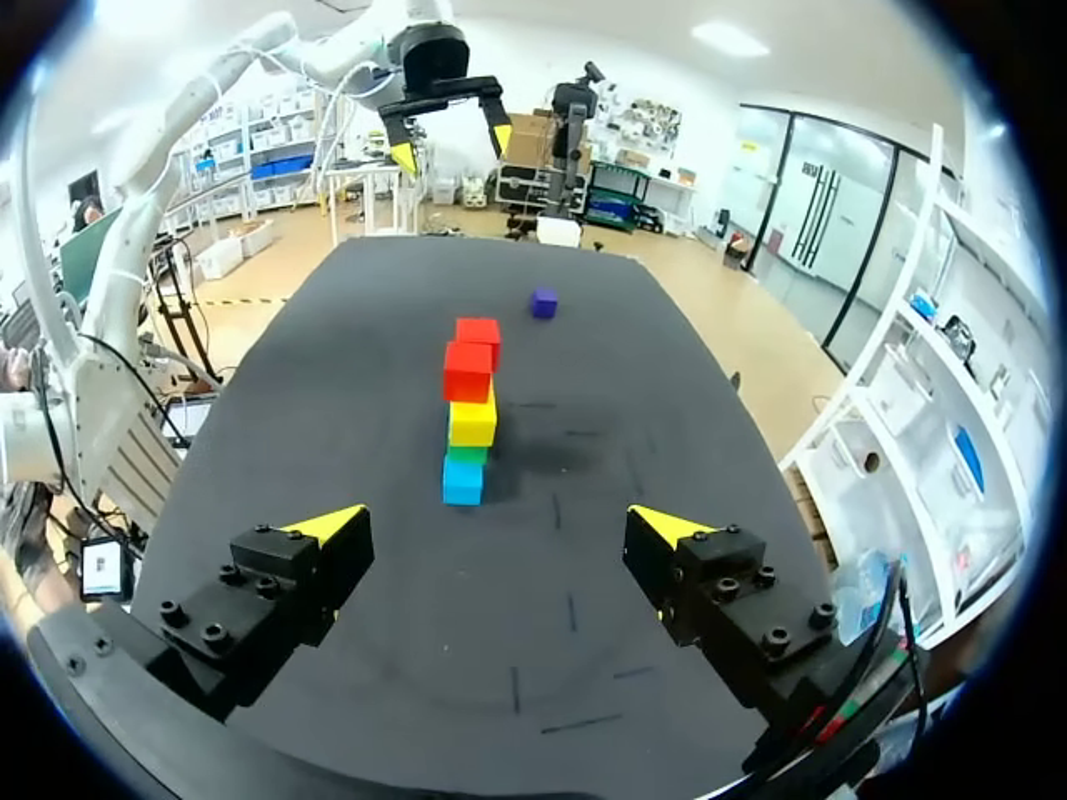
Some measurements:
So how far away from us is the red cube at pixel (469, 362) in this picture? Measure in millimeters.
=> Around 228 millimeters.
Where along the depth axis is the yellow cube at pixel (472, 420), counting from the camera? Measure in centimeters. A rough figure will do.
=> Roughly 23 centimeters from the viewpoint.
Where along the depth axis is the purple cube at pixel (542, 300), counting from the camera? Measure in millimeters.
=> The camera is 487 millimeters from the purple cube at pixel (542, 300).
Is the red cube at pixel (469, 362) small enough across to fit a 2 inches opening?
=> yes
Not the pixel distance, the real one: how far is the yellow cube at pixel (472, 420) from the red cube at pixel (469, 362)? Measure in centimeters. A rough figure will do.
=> Approximately 4 centimeters.
